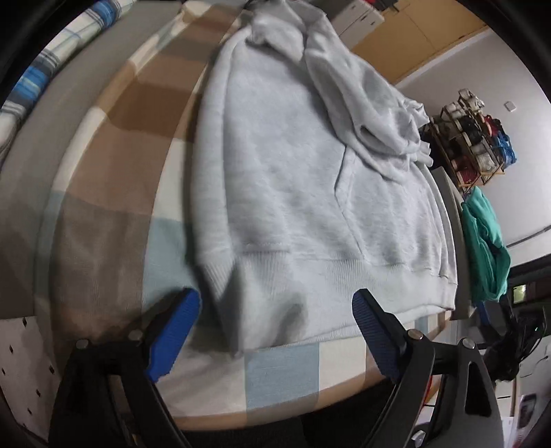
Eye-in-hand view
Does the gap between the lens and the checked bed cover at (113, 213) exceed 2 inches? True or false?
True.
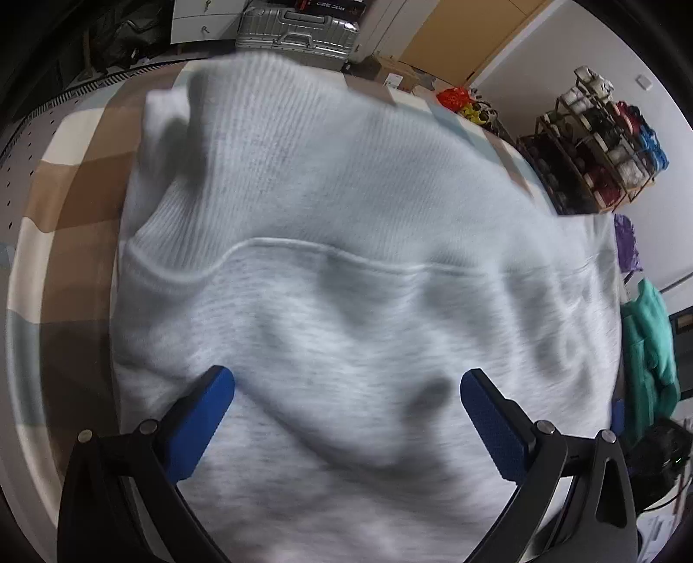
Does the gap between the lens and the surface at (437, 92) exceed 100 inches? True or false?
False.
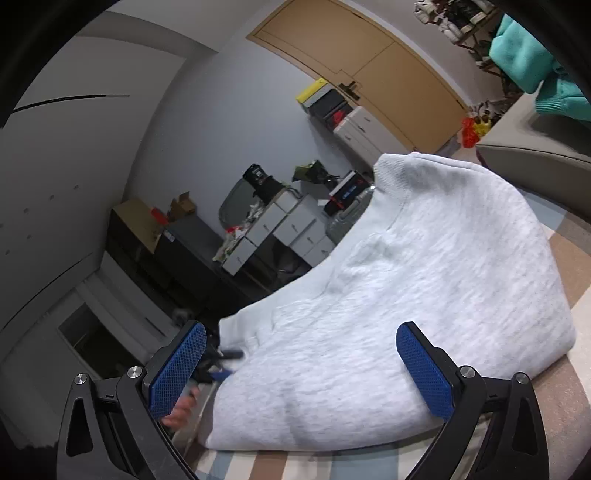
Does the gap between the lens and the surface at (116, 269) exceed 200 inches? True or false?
False.
